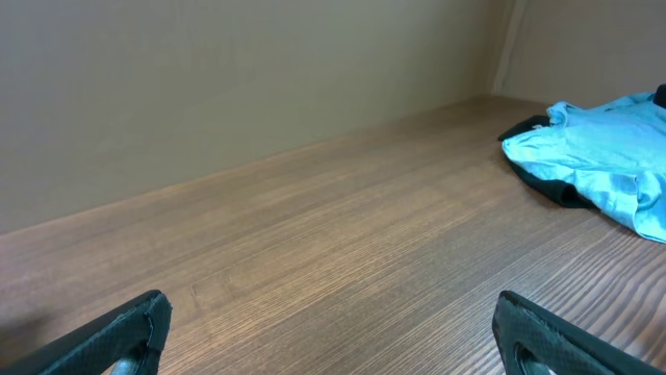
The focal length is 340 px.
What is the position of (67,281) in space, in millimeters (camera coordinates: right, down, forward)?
(-302, 106, 378)

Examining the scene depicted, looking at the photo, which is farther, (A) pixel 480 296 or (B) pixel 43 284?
(B) pixel 43 284

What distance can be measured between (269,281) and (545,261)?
30.0 cm

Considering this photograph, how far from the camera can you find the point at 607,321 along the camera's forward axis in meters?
0.294

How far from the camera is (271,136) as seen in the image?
0.656 m

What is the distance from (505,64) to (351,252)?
82.9cm

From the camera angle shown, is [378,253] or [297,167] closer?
[378,253]

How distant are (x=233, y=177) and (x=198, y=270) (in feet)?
0.773

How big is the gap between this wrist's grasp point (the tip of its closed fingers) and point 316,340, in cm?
22.2

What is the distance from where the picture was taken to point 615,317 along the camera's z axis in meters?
0.297

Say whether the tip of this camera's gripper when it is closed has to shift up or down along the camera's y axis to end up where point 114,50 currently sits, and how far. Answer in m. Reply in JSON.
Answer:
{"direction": "up", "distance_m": 0.224}

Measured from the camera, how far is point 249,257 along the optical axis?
398 mm

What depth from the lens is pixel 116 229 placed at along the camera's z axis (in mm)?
467

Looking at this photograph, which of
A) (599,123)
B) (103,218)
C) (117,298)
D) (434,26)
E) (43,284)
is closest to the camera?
(117,298)

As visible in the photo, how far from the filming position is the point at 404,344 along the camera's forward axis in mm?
286

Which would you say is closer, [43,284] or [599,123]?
[43,284]

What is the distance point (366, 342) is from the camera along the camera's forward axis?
0.290 metres

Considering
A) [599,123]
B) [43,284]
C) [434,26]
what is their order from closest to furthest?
[43,284], [599,123], [434,26]

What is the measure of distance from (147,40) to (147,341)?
514 mm

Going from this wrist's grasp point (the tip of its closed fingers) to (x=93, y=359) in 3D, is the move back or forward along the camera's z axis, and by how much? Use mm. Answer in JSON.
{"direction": "back", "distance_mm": 29}

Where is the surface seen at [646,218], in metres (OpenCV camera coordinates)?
(0.380, 0.036, 0.405)

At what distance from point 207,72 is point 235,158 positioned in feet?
0.528

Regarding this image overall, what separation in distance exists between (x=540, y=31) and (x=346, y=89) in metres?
0.545

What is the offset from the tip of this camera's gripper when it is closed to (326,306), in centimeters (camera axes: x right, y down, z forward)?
(-0.6, 8.1, 23.1)

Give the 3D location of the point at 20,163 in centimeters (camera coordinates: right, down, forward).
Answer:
(-42.7, -3.4, 45.5)

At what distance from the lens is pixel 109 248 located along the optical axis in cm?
42.9

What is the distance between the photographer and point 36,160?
18.30 inches
